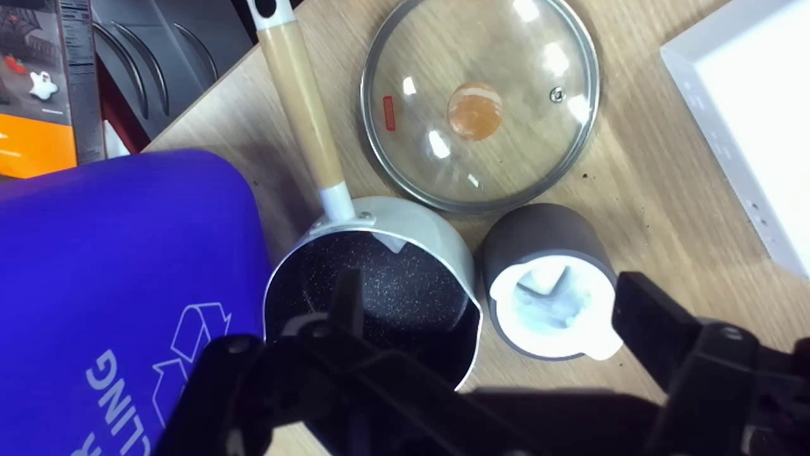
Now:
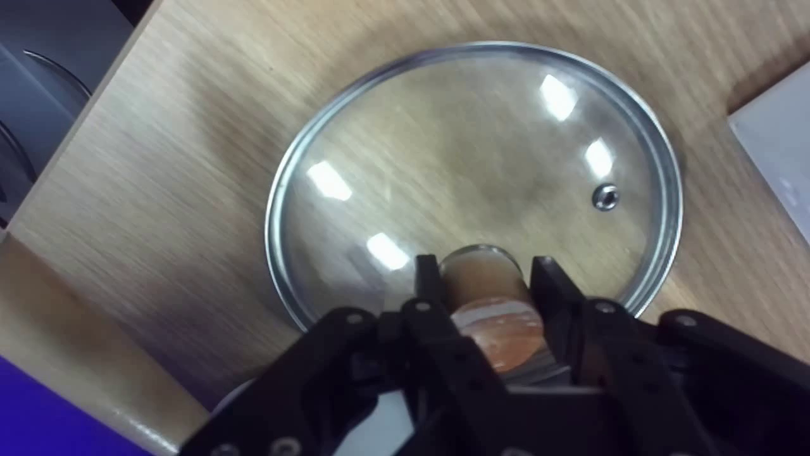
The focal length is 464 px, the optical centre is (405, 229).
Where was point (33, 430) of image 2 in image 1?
[217, 187]
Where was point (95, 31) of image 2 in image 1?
[219, 24]
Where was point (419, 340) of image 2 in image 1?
on the gripper
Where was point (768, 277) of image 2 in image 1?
[687, 169]
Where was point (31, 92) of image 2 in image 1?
[174, 51]
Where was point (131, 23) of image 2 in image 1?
[243, 25]
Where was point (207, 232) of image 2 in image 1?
[346, 87]
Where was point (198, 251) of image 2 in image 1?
[337, 99]
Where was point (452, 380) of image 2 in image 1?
on the gripper
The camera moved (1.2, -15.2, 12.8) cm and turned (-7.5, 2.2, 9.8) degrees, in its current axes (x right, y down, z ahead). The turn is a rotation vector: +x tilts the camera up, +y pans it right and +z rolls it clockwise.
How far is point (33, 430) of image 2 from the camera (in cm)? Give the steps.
In image 1: (217, 187)
Lens distortion: small
Without the rotation = (217, 187) rotated by (7.5, -2.2, -9.8) degrees = (183, 159)
Parallax in y = 159 - 430 = -271 px
Pixels from centre = 159 - 229 = -70 px
Depth = (focal length · move down - pixels from centre · move ahead) / parallax = (464 · (-15.2) - (-70) · 12.8) / (-271) = (-7052.8 - (-896)) / (-271) = -6156.8 / (-271) = 22.7 cm
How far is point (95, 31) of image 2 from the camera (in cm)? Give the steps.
In image 1: (219, 24)
Lens distortion: small
Without the rotation = (219, 24) rotated by (7.5, -2.2, -9.8) degrees = (144, -17)
Parallax in x = 144 - 95 = 49 px
Pixels from centre = 144 - 405 = -261 px
Depth = (focal length · move right - pixels from centre · move ahead) / parallax = (464 · 1.2 - (-261) · 12.8) / 49 = (556.8 - (-3340.8)) / 49 = 3897.6 / 49 = 79.5 cm
